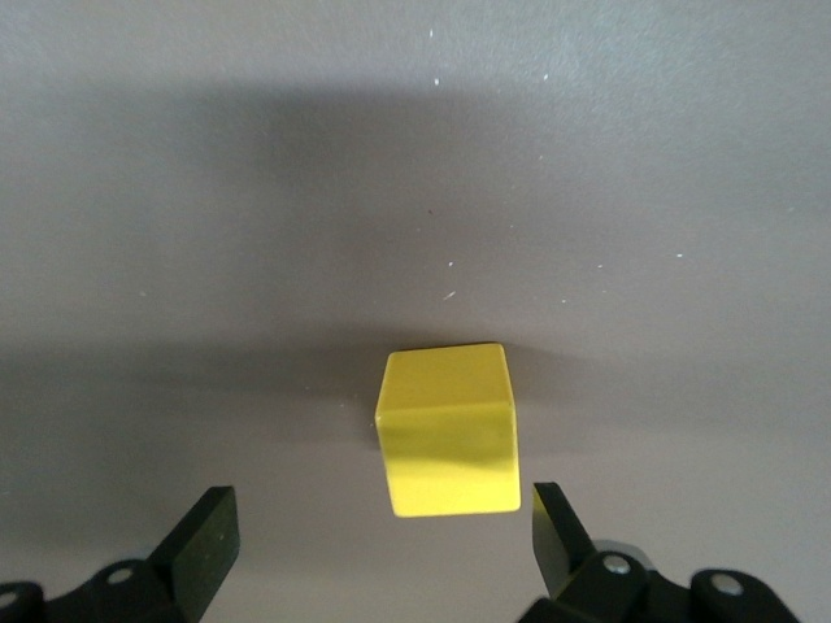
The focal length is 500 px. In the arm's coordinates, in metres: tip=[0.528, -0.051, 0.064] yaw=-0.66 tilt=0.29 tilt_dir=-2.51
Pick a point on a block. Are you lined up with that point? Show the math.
Block: at (446, 414)
Going straight down, the gripper lands at: (392, 458)
Error right in the image ≈ 0.019 m
Error up in the image ≈ 0.019 m
Image right, in the arm's axes = (cos(yaw), sin(yaw)) = (cos(-0.66), sin(-0.66)) = (0.790, -0.613)
Image up, in the arm's axes = (-sin(yaw), cos(yaw)) = (0.613, 0.790)
Move = error right × image right + error up × image up = 0.019 × (0.790, -0.613) + 0.019 × (0.613, 0.790) = (0.027, 0.003) m
New position = tip + move = (0.528, -0.051) + (0.027, 0.003) = (0.555, -0.048) m
Distance to move = √(0.027² + 0.003²) = 0.027 m
Lined up (within 0.02 m)? 0.027 ≥ 0.02, so no
